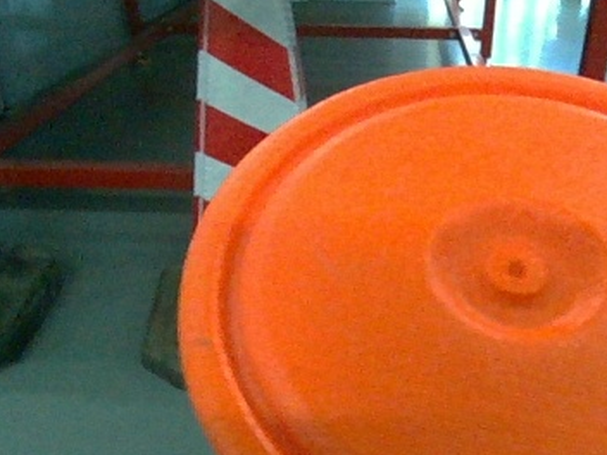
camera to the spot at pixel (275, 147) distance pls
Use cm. 6.5 centimetres.
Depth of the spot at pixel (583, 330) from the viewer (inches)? 2.3 inches.
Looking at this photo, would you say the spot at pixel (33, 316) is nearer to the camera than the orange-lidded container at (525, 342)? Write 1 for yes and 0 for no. 0
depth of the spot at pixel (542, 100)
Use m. 0.064 metres.
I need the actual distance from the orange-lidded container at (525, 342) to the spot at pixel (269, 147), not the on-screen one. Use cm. 2.9 centimetres.
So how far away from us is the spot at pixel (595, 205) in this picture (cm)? 6.0 centimetres.
